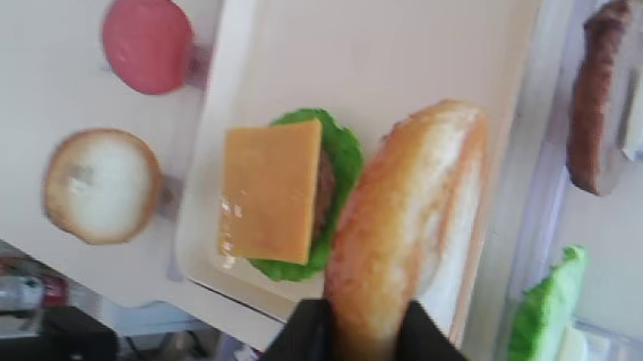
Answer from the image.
Q: Between the cheese and the bun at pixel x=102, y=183, which has the smaller pixel column number, counting from the image's left edge: the bun or the cheese?
A: the bun
Q: If the image is rotated 180 degrees, which side of the bun does the cheese end up on: left or right?
A: left
